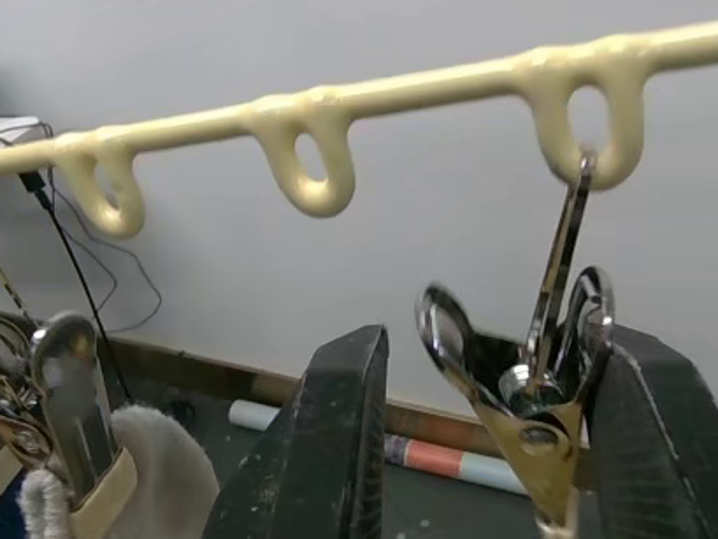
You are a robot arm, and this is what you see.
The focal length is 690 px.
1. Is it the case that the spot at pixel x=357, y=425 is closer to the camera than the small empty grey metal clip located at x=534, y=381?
Yep.
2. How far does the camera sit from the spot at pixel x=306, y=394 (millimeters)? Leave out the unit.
80
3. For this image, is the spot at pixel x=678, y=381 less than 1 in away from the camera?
Nope.
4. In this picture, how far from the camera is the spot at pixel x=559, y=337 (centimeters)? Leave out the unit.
9.9
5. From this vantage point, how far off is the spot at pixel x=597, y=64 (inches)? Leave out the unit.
3.7
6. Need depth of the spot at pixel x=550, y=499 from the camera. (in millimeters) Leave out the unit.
112
